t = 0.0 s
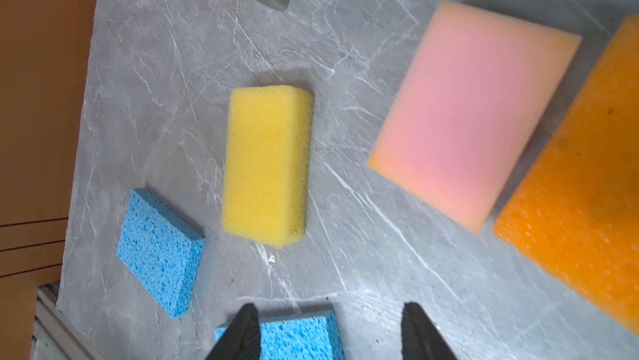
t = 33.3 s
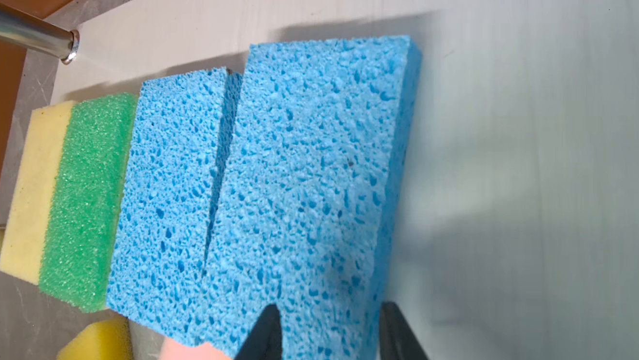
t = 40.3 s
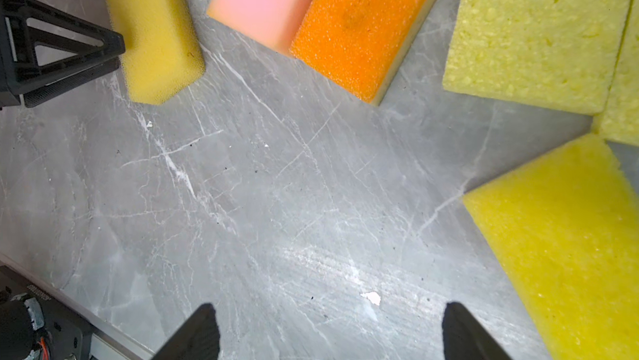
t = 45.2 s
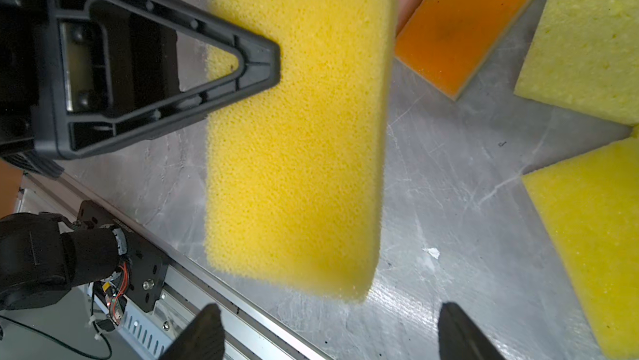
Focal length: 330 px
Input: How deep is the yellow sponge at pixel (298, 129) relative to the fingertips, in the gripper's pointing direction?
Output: The yellow sponge at pixel (298, 129): 2.0 inches.
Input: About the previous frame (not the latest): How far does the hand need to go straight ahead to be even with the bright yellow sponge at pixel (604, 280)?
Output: Approx. 1.7 inches.
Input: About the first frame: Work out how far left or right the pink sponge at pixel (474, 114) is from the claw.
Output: I'd say 3.0 inches to the right.
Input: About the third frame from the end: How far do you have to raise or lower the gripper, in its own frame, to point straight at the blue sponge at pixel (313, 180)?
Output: Estimate: 0.7 inches up.
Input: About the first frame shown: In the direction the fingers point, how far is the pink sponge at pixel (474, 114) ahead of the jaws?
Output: 3.6 inches from the fingertips.
